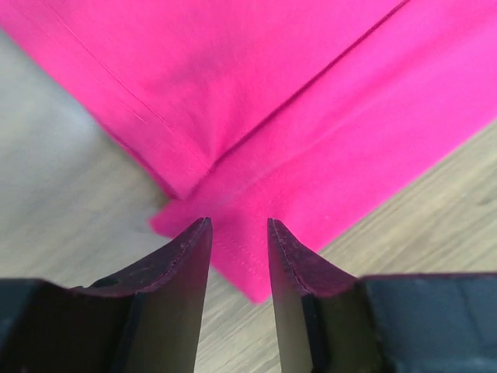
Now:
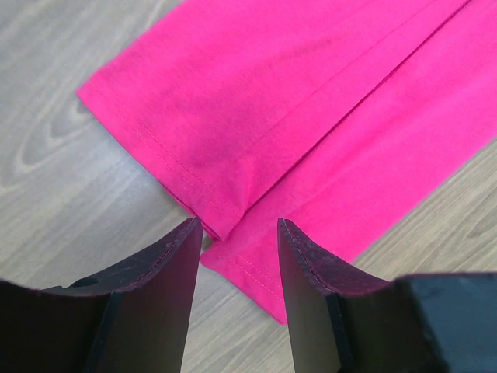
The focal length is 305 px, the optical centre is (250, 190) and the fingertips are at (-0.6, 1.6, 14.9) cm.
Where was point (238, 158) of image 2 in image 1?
[208, 81]
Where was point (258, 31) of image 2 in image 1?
out of view
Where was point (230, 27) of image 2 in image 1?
out of view
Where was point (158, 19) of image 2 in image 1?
out of view
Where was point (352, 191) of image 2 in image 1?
[360, 142]
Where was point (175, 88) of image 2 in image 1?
out of view
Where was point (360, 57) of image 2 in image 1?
out of view
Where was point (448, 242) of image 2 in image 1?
[455, 210]
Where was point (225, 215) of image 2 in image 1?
[187, 165]
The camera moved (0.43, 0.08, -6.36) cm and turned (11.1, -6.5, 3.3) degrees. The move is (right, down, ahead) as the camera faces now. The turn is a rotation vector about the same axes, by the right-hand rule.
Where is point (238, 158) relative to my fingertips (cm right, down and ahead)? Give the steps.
In image 1: (208, 81)
Lens distortion: small
Corrected for the turn = (208, 81) rotated by (-11.1, 6.5, -3.3) degrees = (240, 146)
Disparity in y = 146 - 158 = -12 px
Pixels from centre = 146 - 190 = -44 px
Depth = (focal length * move down - pixels from centre * move ahead) / disparity = (305 * 0.08 - (-44) * (-6.36)) / (-12) = (24.4 - 279.84) / (-12) = -255.44 / (-12) = 21.3 cm
Right of the camera = (x - centre x) * depth / focal length = (238 - 250) * 21.3 / 305 = -0.8 cm
Down from the camera = (y - centre y) * depth / focal length = (158 - 190) * 21.3 / 305 = -2.2 cm
From the fingertips = (right, down, depth) - fingertips = (-0.8, -2.2, 21.3) - (-0.6, 1.6, 14.9) = (-0.2, -3.8, 6.4) cm
Would closing now pinch that exact spot? no
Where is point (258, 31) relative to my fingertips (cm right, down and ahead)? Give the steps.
In image 1: out of view, so can't triangulate
Depth ~ 20.1 cm
Right of the camera = (x - centre x) * depth / focal length = (258 - 250) * 20.1 / 305 = 0.5 cm
Down from the camera = (y - centre y) * depth / focal length = (31 - 190) * 20.1 / 305 = -10.5 cm
From the fingertips = (right, down, depth) - fingertips = (0.5, -10.5, 20.1) - (-0.6, 1.6, 14.9) = (1.1, -12.1, 5.2) cm
Would closing now pinch that exact spot? no
